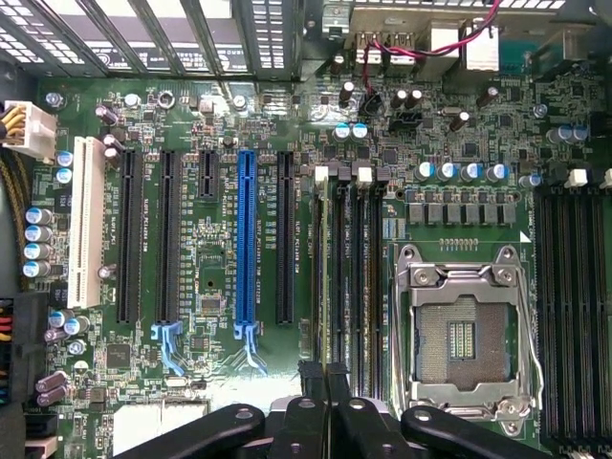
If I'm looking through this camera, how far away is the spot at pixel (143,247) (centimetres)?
Looks like 20.2 cm.
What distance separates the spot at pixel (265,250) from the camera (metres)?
0.205 m, roughly.
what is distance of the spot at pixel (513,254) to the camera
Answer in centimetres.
About 21.0 cm from the camera.
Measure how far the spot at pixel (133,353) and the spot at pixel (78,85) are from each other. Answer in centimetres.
14.9 cm
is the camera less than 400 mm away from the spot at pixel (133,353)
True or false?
True
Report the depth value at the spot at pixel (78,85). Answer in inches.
The depth is 8.1 in.
